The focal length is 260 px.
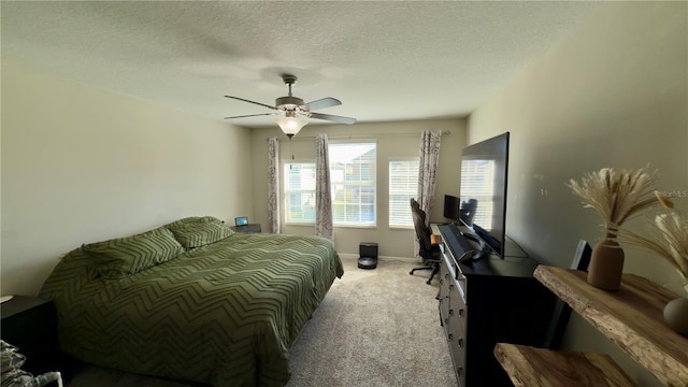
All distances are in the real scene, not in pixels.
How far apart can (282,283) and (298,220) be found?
290cm

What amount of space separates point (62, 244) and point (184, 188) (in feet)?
4.52

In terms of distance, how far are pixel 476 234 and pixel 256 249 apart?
216 cm

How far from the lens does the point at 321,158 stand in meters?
4.43

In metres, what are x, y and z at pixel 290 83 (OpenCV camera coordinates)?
(-0.46, -0.94, 2.19)

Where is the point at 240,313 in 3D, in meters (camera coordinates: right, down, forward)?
(-0.66, 0.77, 1.64)

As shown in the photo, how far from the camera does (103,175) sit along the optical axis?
100 inches

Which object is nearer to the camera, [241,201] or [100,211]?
[100,211]

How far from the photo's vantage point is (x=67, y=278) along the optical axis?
201cm

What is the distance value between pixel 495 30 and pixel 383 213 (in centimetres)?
319

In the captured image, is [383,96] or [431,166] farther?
[431,166]

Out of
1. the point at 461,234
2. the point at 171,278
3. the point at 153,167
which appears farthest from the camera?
the point at 153,167

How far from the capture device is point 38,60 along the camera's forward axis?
184cm

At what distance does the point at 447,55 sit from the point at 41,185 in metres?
3.36

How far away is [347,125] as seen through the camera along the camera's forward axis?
14.3 feet

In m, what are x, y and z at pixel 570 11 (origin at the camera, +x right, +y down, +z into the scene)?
(1.18, -0.95, 1.33)

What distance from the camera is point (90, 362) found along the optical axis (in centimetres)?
182

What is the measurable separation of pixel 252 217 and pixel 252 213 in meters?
0.08

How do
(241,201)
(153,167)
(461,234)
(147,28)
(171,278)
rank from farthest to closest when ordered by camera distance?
(241,201) → (153,167) → (461,234) → (171,278) → (147,28)

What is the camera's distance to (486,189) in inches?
72.3

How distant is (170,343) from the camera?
1.66 meters

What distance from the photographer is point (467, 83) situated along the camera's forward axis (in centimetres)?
244

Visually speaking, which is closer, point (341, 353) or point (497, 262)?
point (497, 262)
